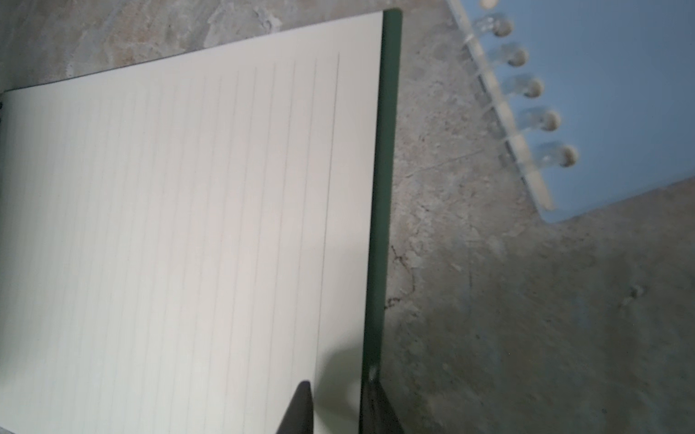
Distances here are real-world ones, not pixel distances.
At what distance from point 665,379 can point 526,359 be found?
2.9 cm

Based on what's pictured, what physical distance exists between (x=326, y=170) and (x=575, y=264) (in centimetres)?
7.8

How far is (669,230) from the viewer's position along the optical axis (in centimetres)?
8.0

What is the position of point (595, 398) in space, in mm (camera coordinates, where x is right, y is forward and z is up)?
(63, 81, -43)

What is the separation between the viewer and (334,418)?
0.10 metres

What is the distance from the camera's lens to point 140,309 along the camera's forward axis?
0.430 feet

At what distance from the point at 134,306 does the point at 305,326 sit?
0.279ft

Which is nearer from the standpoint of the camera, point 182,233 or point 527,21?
point 527,21

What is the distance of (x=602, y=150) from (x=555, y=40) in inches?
1.28

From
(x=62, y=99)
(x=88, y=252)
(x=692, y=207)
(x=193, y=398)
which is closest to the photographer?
(x=692, y=207)

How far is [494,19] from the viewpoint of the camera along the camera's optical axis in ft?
0.32

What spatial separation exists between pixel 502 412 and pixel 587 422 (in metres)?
0.02

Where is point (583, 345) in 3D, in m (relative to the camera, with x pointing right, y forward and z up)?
(0.061, 0.083, -0.032)

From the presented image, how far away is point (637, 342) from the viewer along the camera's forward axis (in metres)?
0.08

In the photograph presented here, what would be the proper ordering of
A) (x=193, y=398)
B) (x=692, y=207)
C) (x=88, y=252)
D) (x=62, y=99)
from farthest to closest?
(x=62, y=99) → (x=88, y=252) → (x=193, y=398) → (x=692, y=207)

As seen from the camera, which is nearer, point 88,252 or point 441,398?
point 441,398

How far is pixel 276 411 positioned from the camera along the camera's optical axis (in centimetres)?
10.6

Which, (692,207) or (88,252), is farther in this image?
(88,252)

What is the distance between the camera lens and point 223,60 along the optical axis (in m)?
0.13

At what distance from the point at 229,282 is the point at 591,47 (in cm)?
13.5

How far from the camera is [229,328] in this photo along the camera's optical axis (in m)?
0.12

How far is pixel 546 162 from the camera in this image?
89 millimetres

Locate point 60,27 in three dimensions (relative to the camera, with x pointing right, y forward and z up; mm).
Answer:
(-175, 181, 107)
